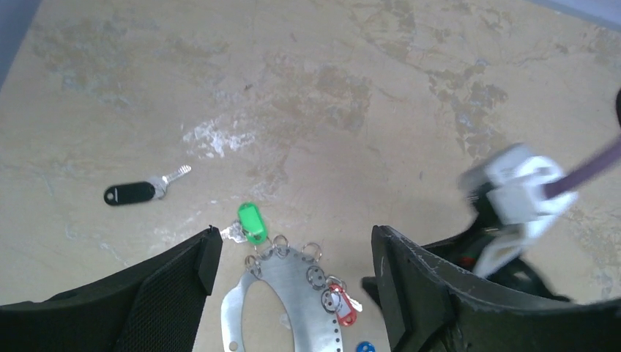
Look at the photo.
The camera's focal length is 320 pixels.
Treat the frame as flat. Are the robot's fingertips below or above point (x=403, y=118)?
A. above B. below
B.
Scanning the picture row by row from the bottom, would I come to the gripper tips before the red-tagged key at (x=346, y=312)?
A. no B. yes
A.
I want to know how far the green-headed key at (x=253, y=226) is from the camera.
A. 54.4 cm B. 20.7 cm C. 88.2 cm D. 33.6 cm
D.
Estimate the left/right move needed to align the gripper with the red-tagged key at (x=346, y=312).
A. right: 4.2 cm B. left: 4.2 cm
A.
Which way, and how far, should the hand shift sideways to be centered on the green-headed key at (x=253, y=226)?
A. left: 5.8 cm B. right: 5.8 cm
A.
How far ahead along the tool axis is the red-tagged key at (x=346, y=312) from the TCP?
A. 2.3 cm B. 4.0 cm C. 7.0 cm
B.
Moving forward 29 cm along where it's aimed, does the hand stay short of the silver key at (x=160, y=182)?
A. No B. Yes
A.
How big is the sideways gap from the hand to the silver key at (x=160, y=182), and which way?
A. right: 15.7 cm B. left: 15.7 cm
B.
